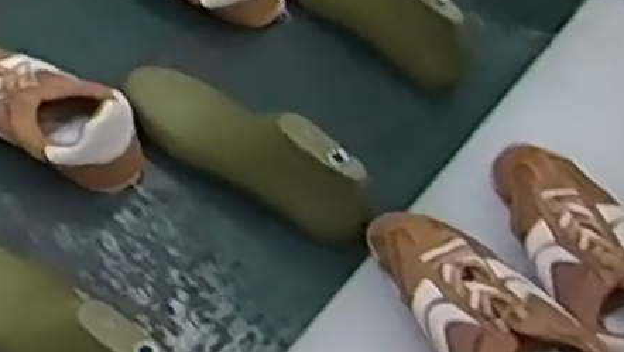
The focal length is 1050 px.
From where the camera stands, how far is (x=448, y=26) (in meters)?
1.028

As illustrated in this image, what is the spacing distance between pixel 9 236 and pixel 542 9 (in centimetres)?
67.1

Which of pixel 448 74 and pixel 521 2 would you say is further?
pixel 521 2

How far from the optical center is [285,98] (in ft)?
3.634

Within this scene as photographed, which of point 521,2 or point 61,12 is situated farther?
point 521,2

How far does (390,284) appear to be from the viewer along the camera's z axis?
32.79 inches

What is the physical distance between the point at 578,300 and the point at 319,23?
0.417 meters

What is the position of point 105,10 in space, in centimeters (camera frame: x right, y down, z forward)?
(-21.8, -17.4, 109.7)

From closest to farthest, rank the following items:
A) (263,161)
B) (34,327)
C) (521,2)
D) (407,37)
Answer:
(34,327) → (263,161) → (407,37) → (521,2)

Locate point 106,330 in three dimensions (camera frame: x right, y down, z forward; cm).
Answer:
(-14.5, 10.9, 72.9)

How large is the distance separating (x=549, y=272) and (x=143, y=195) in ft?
1.163

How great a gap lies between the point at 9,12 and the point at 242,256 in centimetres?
40.6

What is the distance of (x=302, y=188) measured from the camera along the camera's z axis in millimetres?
893

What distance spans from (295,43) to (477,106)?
0.200m

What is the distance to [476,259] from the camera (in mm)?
814

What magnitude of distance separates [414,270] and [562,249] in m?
0.127

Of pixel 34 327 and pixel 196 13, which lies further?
pixel 196 13

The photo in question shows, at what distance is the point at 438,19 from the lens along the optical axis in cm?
102.8

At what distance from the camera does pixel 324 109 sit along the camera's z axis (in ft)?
3.625

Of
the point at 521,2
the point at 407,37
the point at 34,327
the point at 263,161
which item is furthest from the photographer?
the point at 521,2

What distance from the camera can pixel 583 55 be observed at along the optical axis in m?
1.117

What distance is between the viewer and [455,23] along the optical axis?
102.6cm

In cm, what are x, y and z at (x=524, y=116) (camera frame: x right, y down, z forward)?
(22.2, -6.2, 111.2)
